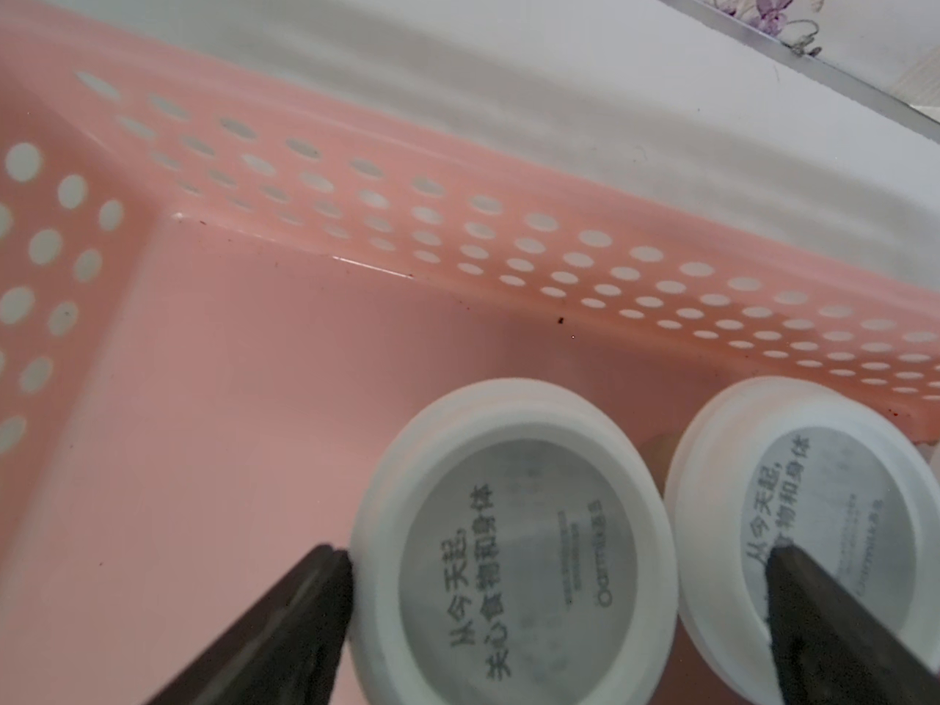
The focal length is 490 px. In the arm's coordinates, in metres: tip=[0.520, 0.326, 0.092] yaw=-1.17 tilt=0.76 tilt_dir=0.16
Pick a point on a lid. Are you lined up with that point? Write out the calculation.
Lid: pixel (512, 629)
Spot straight below the gripper: (543, 570)
Error right in the picture ≈ -0.006 m
Error up in the picture ≈ -0.009 m
Picture right, in the arm's axes = (cos(yaw), sin(yaw)) = (cos(-1.17), sin(-1.17)) = (0.390, -0.921)
Picture up, in the arm's axes = (-sin(yaw), cos(yaw)) = (0.921, 0.390)
Move = error right * picture right + error up * picture up = -0.006 * (0.390, -0.921) + (-0.009) * (0.921, 0.390) = (-0.011, 0.002) m
Target = tip + move = (0.520, 0.326) + (-0.011, 0.002) = (0.509, 0.328) m
Length of the move = sqrt((-0.011)^2 + 0.002^2) = 0.011 m
Lined up (within 0.02 m)? 0.011 < 0.02, so yes
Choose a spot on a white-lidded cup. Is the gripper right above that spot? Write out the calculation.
White-lidded cup: pixel (796, 467)
Spot straight below the gripper: (543, 570)
Error right in the picture ≈ 0.063 m
Error up in the picture ≈ 0.018 m
Picture right, in the arm's axes = (cos(yaw), sin(yaw)) = (cos(-1.17), sin(-1.17)) = (0.390, -0.921)
Picture up, in the arm's axes = (-sin(yaw), cos(yaw)) = (0.921, 0.390)
Move = error right * picture right + error up * picture up = 0.063 * (0.390, -0.921) + 0.018 * (0.921, 0.390) = (0.041, -0.051) m
Target = tip + move = (0.520, 0.326) + (0.041, -0.051) = (0.561, 0.275) m
Length of the move = sqrt(0.041^2 + (-0.051)^2) = 0.065 m
Lined up (within 0.02 m)? 0.065 >= 0.02, so no
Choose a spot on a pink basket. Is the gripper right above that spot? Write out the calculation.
Pink basket: pixel (180, 271)
Spot straight below the gripper: (543, 570)
Error right in the picture ≈ -0.108 m
Error up in the picture ≈ 0.072 m
Picture right, in the arm's axes = (cos(yaw), sin(yaw)) = (cos(-1.17), sin(-1.17)) = (0.390, -0.921)
Picture up, in the arm's axes = (-sin(yaw), cos(yaw)) = (0.921, 0.390)
Move = error right * picture right + error up * picture up = -0.108 * (0.390, -0.921) + 0.072 * (0.921, 0.390) = (0.024, 0.128) m
Target = tip + move = (0.520, 0.326) + (0.024, 0.128) = (0.544, 0.454) m
Length of the move = sqrt(0.024^2 + 0.128^2) = 0.130 m
Lined up (within 0.02 m)? 0.130 >= 0.02, so no
